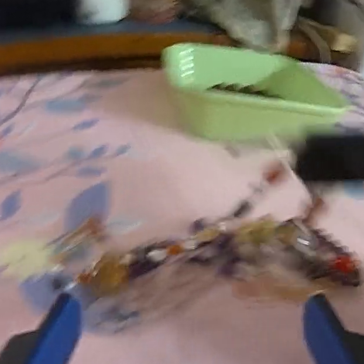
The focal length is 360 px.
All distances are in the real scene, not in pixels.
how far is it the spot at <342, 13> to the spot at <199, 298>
Close to 64.4 cm.
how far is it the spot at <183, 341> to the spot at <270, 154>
Close to 20.6 cm.
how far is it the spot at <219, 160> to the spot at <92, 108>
Close to 14.5 cm.
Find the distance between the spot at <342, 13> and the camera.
Its depth is about 59.9 cm.
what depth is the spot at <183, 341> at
17.1 cm or so.
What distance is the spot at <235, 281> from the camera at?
The depth is 20.6 cm.
